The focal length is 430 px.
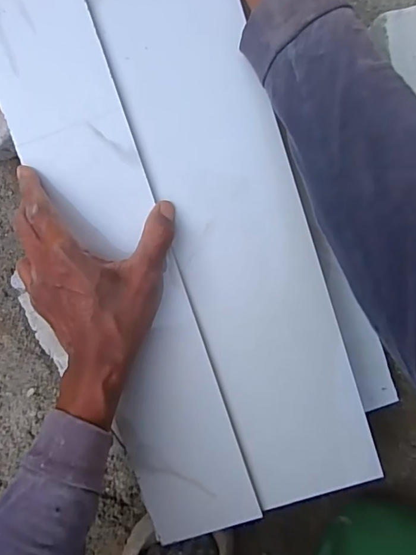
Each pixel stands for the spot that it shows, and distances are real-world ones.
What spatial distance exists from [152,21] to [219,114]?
9.7 cm

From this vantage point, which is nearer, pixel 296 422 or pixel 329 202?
pixel 329 202

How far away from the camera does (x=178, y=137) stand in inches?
14.31

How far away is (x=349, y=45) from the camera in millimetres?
280

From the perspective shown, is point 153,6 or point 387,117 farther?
point 153,6

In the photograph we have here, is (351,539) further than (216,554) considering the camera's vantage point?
No

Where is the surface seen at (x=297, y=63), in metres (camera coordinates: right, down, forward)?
(0.062, -0.151, 0.293)

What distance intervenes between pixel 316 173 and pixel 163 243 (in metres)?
0.134

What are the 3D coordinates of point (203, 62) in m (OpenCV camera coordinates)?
(-0.004, -0.183, 0.350)

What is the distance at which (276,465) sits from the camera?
0.434m

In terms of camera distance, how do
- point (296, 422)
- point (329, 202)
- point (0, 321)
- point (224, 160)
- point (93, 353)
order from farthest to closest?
point (0, 321)
point (296, 422)
point (224, 160)
point (93, 353)
point (329, 202)

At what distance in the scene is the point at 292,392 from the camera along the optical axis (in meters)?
0.424

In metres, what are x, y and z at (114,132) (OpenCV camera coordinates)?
(-0.080, -0.125, 0.355)

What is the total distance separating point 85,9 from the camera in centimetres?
33.5

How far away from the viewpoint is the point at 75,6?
13.16 inches

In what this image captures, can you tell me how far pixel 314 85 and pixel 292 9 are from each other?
58 mm

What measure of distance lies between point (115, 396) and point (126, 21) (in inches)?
12.07

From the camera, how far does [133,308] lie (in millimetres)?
341

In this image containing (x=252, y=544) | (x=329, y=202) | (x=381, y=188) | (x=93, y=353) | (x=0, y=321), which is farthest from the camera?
(x=252, y=544)

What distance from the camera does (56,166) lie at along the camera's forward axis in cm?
36.2

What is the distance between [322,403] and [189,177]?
242 mm

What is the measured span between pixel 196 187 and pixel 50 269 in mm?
140

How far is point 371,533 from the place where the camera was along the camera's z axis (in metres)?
0.456
